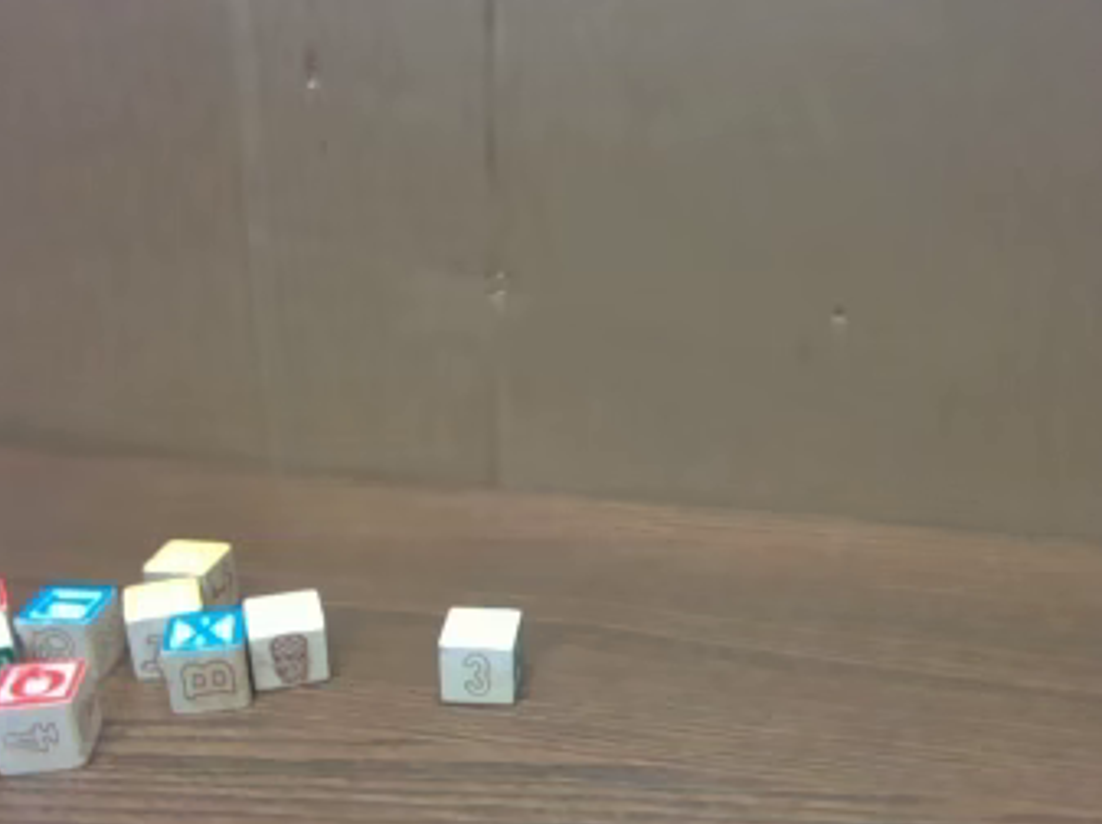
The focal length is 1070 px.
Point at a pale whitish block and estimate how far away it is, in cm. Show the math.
Position in the image: (482, 629)
Endpoints: (480, 609), (480, 701)
Size in the image = 701 − 609 = 92 px
True size ≈ 3.8 cm
Distance = focal length × true size / size in the image = 1070 × 3.8 / 92 = 44.2 cm
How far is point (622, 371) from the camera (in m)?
0.613
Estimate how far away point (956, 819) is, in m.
0.390
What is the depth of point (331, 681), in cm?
45.5
